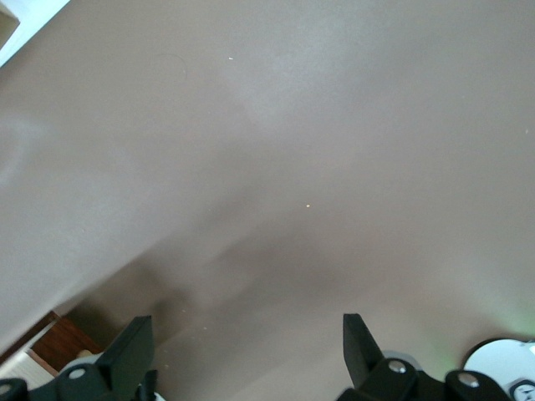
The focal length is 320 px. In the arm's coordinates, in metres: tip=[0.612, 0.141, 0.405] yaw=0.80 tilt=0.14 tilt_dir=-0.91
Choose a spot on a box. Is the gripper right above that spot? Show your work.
Box: at (50, 342)
Going straight down, the gripper lands at: (265, 176)
Offset right in the picture ≈ -0.301 m
Offset up in the picture ≈ -0.202 m
Picture right, in the arm's axes = (cos(yaw), sin(yaw)) = (cos(0.80), sin(0.80)) = (0.697, 0.717)
Picture up, in the arm's axes = (-sin(yaw), cos(yaw)) = (-0.717, 0.697)
Move = offset right × picture right + offset up × picture up = -0.301 × (0.697, 0.717) + (-0.202) × (-0.717, 0.697) = (-0.065, -0.357) m
New position = tip + move = (0.612, 0.141) + (-0.065, -0.357) = (0.547, -0.216) m
Length of the move = √((-0.065)² + (-0.357)²) = 0.363 m
Lined up (within 0.02 m)? 0.363 ≥ 0.02, so no
